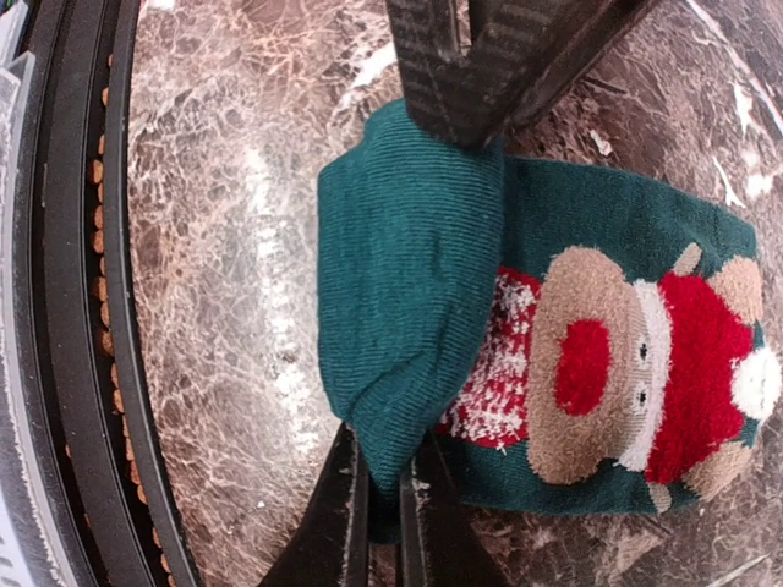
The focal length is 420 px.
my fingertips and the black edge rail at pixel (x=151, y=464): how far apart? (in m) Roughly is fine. 0.07 m
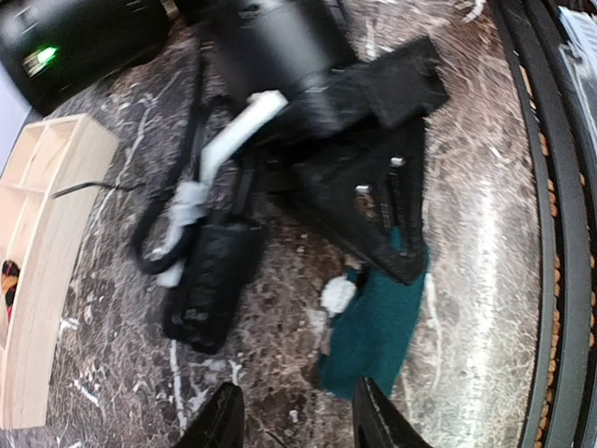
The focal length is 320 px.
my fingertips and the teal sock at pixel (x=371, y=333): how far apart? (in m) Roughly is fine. 0.08 m
